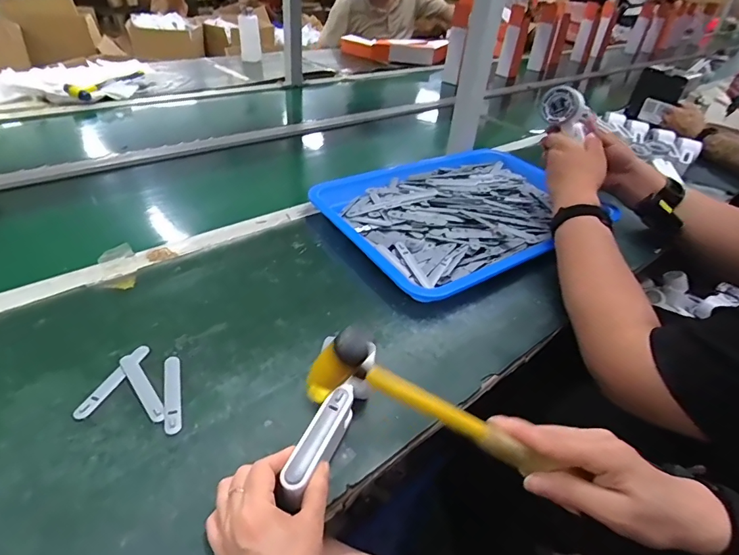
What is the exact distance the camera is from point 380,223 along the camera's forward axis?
691mm

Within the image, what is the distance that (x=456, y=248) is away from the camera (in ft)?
2.15

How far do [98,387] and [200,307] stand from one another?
0.14 meters

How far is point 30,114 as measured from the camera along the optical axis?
1046 mm

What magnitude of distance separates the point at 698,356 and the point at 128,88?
135.2 cm

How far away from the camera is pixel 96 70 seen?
1.26 metres

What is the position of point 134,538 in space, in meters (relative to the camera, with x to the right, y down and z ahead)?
(-0.185, 0.205, 0.340)

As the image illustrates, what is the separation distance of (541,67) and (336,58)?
97.8 centimetres

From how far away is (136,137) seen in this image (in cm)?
202.1

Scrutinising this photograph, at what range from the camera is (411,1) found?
2.08m

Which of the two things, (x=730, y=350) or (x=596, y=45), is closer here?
(x=730, y=350)

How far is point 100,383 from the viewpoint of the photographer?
444 mm

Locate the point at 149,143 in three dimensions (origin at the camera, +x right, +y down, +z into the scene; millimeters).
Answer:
(-1042, -637, 2050)

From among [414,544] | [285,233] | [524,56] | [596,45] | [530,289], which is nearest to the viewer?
[530,289]

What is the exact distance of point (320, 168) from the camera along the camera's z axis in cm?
233.0

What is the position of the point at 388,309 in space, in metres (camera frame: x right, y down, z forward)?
(0.026, 0.042, 0.569)

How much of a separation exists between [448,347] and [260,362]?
0.727 ft

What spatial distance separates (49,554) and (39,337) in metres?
0.25

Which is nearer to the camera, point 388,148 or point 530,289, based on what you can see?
point 530,289

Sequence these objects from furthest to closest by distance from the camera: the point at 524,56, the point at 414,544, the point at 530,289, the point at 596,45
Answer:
the point at 596,45 → the point at 524,56 → the point at 414,544 → the point at 530,289

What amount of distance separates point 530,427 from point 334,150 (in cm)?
208.7

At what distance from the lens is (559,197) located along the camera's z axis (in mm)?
696

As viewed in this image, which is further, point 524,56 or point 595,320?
point 524,56
